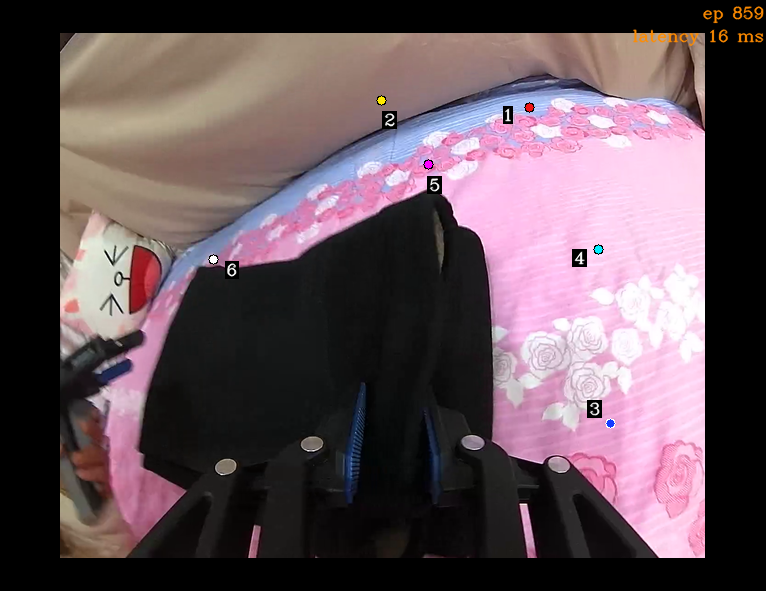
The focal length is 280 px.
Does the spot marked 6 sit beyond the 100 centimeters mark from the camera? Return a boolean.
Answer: False
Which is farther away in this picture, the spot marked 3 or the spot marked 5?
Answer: spot marked 5
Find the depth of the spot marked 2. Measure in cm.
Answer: 32.4
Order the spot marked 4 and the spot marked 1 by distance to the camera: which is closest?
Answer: spot marked 4
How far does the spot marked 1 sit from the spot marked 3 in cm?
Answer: 38.6
